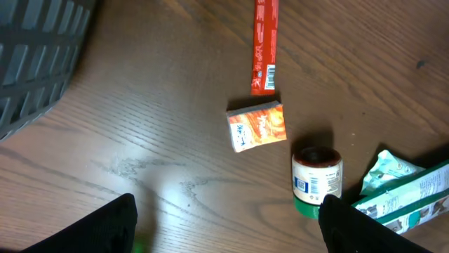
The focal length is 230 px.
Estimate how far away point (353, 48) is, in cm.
32.1
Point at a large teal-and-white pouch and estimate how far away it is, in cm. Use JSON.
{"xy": [411, 200], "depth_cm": 37.7}
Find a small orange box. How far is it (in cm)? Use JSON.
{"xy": [257, 126], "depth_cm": 29.5}
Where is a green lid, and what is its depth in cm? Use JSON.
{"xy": [306, 208], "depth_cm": 32.1}
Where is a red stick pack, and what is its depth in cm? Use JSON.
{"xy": [264, 43], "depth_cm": 28.9}
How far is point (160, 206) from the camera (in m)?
0.339
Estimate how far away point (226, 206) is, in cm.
35.9
